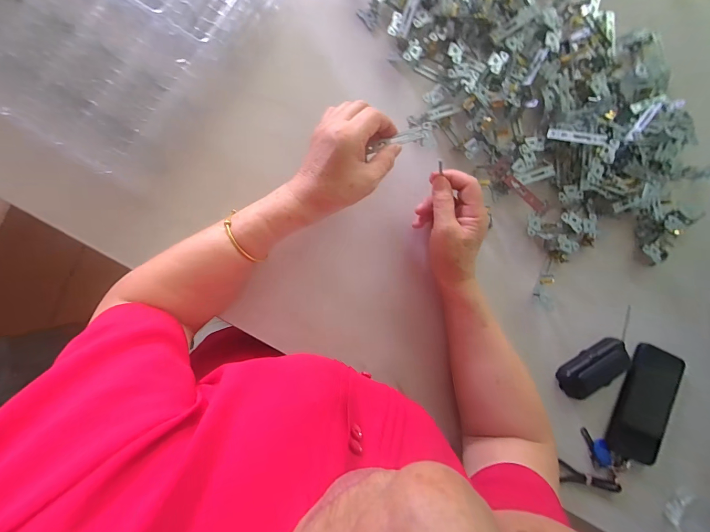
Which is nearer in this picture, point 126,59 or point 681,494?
point 126,59

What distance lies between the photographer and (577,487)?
1.511 ft

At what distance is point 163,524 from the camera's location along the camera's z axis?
16.3 centimetres

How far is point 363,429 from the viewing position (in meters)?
0.281

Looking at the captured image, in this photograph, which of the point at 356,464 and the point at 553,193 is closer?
the point at 356,464

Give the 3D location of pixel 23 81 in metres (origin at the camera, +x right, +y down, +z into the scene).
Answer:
(-0.344, -0.192, 0.332)

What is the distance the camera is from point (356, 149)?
0.317 metres

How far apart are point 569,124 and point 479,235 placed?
23.7 cm

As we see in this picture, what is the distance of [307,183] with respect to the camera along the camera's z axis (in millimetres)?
330

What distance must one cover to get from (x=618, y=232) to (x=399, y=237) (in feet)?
1.161

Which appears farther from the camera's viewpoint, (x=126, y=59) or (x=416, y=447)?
(x=126, y=59)

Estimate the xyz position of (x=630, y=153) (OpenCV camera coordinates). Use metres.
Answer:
(0.399, -0.163, 0.464)

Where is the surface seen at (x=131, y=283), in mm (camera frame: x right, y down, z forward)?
(-224, 17, 321)

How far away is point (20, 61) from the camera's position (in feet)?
1.092

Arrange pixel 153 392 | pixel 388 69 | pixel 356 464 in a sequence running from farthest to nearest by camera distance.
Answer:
1. pixel 388 69
2. pixel 356 464
3. pixel 153 392

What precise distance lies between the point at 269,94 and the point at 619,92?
1.705 ft

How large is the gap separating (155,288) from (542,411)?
0.453 metres

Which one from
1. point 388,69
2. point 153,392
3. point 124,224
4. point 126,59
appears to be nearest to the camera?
point 153,392

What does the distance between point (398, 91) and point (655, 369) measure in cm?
55.7

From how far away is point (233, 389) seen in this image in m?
0.249

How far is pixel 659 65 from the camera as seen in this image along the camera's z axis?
48.5 centimetres

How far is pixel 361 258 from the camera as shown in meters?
0.459

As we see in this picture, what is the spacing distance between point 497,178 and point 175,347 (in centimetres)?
45.3
